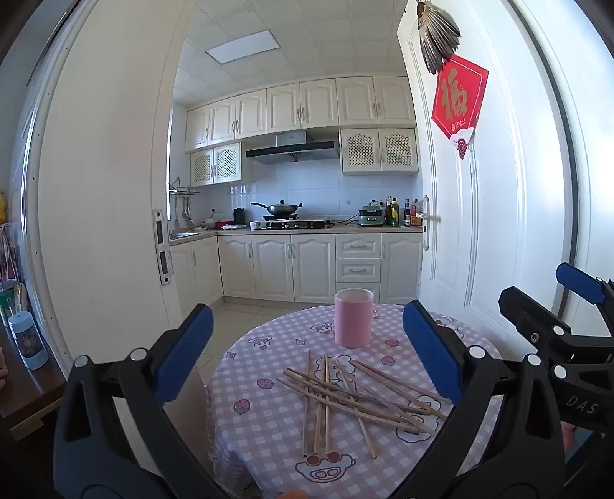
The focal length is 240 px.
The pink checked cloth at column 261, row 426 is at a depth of 25 cm.
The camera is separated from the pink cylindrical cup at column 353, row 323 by 44 cm.
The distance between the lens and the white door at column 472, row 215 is 61 cm.
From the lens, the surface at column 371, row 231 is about 199 cm away.
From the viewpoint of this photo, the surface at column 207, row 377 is 120 cm away.
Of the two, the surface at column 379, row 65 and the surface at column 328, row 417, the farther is the surface at column 379, row 65.
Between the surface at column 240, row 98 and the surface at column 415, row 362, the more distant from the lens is the surface at column 240, row 98.
